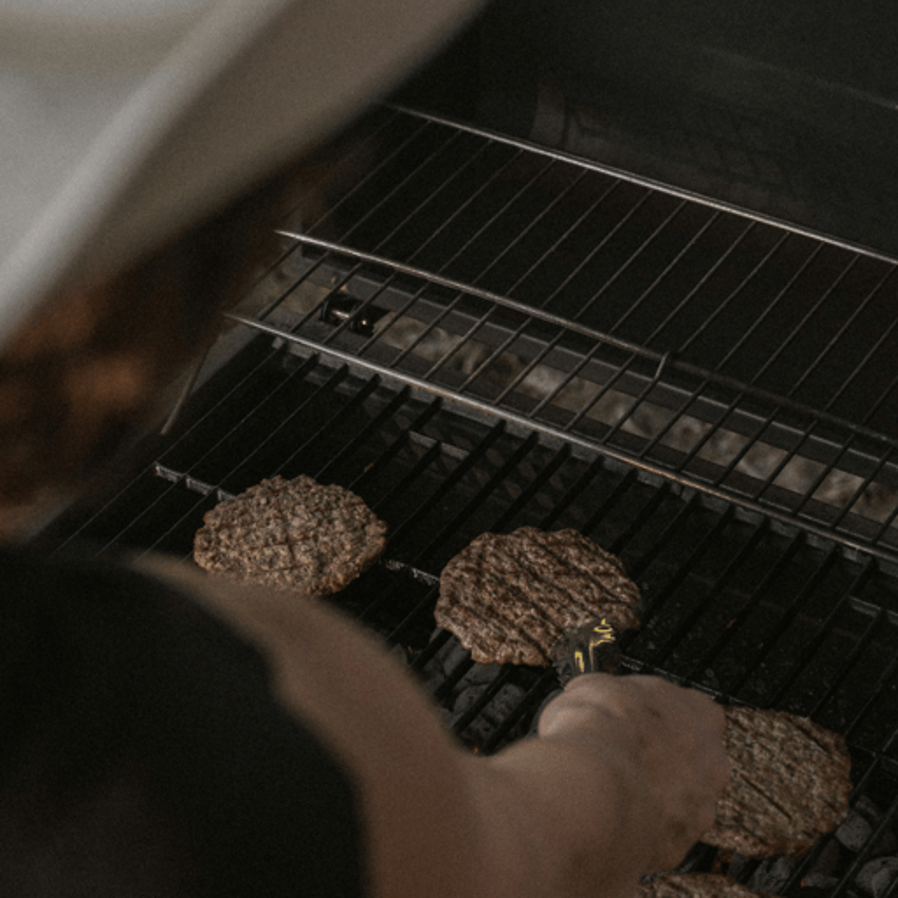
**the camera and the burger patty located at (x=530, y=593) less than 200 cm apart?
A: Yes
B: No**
A

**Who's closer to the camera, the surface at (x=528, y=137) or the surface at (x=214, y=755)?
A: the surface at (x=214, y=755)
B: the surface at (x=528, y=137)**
A

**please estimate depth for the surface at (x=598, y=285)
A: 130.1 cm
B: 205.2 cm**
A

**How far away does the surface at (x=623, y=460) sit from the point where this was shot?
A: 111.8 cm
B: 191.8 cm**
A

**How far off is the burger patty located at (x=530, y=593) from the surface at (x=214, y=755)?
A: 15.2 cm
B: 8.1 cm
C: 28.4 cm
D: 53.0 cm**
D

